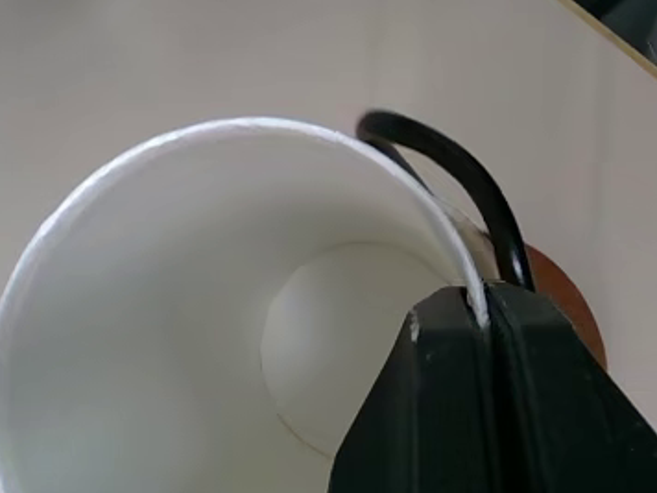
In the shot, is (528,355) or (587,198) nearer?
(528,355)

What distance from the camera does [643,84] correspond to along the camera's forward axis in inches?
10.19

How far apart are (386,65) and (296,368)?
17.5cm

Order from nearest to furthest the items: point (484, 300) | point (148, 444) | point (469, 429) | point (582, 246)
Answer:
point (469, 429), point (484, 300), point (148, 444), point (582, 246)

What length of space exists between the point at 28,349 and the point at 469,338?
67 millimetres

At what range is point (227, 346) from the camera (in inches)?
5.99

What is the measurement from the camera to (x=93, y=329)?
11.7cm

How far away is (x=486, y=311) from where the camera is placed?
8.2cm

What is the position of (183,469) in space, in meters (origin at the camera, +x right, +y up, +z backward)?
(-0.025, -0.039, -0.127)

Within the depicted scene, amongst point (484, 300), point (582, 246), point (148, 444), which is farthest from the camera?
point (582, 246)

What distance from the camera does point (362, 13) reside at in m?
0.31

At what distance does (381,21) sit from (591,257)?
0.438 ft

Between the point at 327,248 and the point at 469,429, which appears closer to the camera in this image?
the point at 469,429

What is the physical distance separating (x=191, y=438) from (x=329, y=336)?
3.8 cm

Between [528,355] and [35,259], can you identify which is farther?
[35,259]

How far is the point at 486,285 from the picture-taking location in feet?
0.29

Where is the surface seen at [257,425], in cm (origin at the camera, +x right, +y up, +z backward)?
(-1.5, -3.8, -15.4)

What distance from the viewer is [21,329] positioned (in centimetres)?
10.8

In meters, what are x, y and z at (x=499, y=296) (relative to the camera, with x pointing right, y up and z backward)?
(0.020, -0.006, -0.084)

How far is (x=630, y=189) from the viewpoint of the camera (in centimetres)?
25.1

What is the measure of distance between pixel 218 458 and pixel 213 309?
1.12 inches

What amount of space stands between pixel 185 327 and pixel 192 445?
0.02m

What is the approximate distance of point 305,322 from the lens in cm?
16.0
